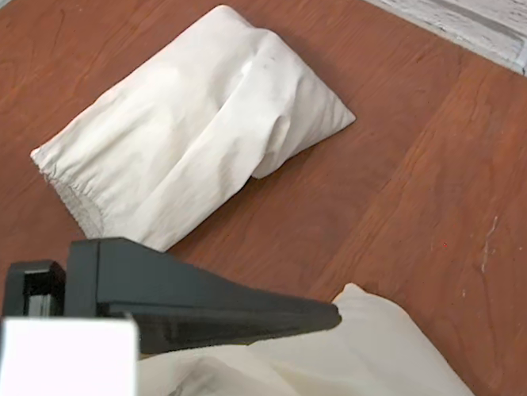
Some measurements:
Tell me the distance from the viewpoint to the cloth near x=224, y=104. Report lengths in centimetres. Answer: The range from the camera to the cloth near x=224, y=104 is 47.5 cm.
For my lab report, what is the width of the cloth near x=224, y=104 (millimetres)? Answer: The cloth near x=224, y=104 has a width of 141 mm.
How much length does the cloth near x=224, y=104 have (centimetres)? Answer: The true length of the cloth near x=224, y=104, not its pixel size, is 24.5 cm.
